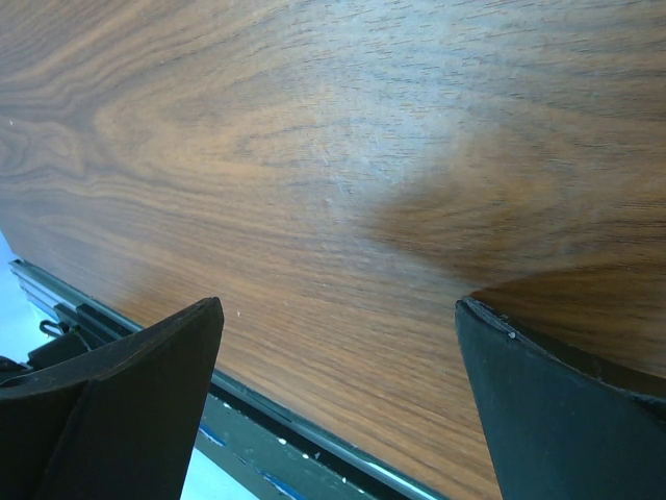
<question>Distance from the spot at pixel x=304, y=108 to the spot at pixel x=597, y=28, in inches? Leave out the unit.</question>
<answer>3.8</answer>
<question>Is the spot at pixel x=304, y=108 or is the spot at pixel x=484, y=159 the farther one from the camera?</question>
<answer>spot at pixel x=304, y=108</answer>
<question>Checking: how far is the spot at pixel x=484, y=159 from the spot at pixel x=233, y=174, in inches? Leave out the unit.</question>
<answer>4.9</answer>
